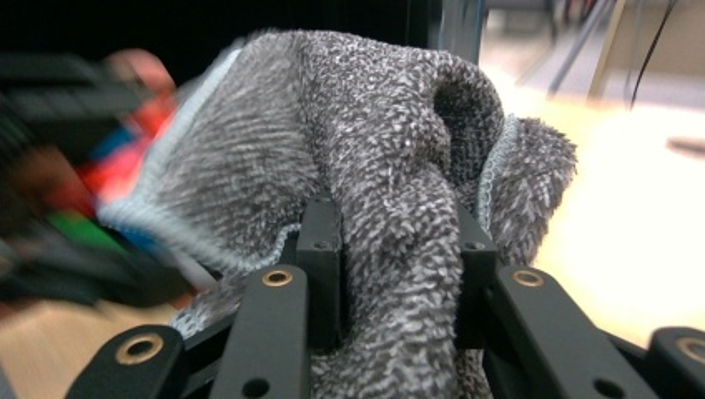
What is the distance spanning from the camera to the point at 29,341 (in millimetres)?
256

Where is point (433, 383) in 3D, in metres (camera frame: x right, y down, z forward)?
(0.014, 0.032, 0.062)

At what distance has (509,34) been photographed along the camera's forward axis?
110.60 inches

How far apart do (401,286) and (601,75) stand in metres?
1.68

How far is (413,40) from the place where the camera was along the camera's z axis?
138.9 cm

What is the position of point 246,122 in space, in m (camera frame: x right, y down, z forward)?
(-0.029, -0.022, 0.101)

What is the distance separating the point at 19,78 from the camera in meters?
0.14

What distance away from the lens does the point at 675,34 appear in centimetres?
113.4

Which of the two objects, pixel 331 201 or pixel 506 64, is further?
pixel 506 64

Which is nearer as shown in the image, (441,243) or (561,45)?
(441,243)

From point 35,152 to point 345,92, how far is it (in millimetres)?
125

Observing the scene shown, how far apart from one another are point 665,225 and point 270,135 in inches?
12.99

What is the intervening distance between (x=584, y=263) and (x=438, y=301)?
0.25 m

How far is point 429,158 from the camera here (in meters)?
0.09

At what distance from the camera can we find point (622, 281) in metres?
0.25

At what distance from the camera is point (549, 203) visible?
9.3 centimetres
